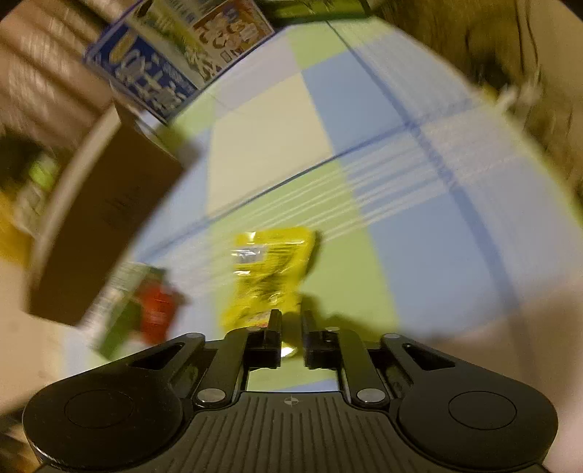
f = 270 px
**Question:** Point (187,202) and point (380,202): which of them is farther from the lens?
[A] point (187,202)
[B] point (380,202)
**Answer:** A

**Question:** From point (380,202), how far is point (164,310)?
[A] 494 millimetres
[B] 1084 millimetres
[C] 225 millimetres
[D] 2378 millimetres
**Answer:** C

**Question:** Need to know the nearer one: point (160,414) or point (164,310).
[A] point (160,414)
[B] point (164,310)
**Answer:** A

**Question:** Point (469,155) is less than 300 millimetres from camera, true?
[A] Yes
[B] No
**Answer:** A

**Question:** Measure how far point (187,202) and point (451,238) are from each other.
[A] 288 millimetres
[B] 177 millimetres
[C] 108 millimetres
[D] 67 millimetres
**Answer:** A

